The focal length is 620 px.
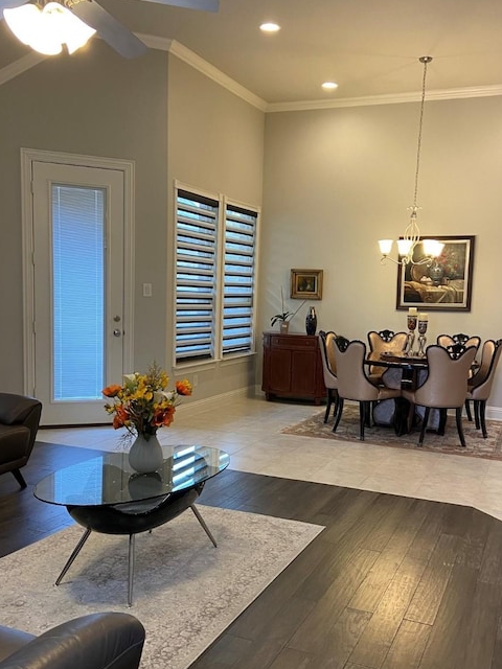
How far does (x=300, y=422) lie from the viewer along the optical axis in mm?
6581

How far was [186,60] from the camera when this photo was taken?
6.43 metres

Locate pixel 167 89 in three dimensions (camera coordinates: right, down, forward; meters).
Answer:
(-0.80, -2.36, 6.20)

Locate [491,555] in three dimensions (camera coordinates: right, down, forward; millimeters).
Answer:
(1292, 1189, 3227)

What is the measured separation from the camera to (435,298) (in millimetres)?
7346

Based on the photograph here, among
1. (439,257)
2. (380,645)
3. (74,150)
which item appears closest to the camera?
(380,645)

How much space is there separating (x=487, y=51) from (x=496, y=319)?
2.80 metres

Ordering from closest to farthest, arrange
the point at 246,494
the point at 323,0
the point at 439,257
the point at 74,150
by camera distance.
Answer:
the point at 246,494 → the point at 323,0 → the point at 74,150 → the point at 439,257

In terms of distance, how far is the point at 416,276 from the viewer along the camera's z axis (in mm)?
7418

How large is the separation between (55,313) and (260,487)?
289cm

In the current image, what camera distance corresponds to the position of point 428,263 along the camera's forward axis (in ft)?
24.2

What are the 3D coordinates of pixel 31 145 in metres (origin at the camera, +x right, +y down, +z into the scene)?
(-2.01, -1.73, 5.91)

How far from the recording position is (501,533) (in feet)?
11.6

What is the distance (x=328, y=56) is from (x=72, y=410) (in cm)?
433

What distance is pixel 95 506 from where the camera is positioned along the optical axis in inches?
104

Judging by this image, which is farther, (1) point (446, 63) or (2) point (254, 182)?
(2) point (254, 182)

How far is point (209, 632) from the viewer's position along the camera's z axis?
2.42 metres

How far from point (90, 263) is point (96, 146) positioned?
1097mm

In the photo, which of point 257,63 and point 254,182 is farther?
point 254,182

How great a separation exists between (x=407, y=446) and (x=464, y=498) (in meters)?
1.49

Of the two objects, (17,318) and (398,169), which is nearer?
(17,318)

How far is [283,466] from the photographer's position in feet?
16.0

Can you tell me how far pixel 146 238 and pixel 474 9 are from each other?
11.4 feet
